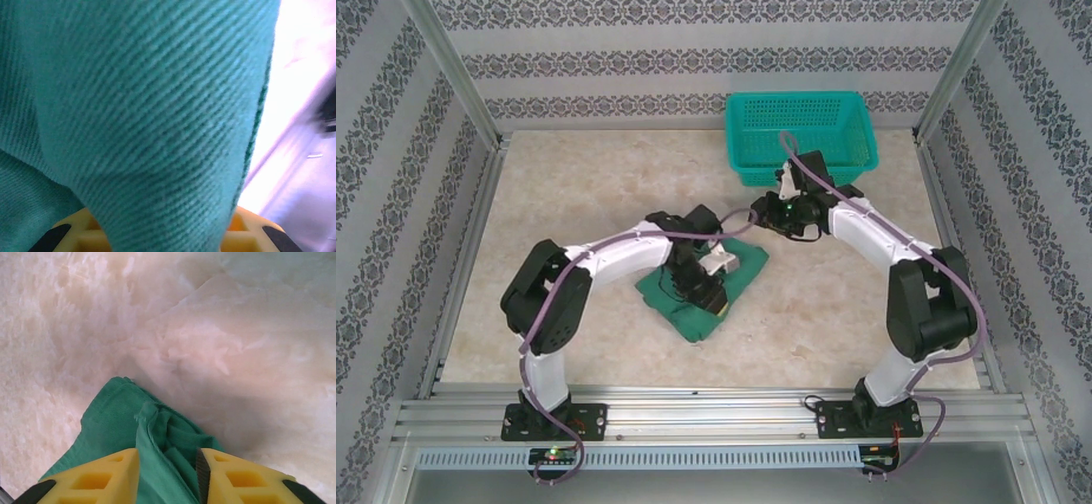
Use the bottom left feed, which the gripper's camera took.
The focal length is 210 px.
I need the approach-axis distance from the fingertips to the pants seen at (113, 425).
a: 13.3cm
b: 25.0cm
a

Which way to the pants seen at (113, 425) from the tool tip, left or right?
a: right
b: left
b

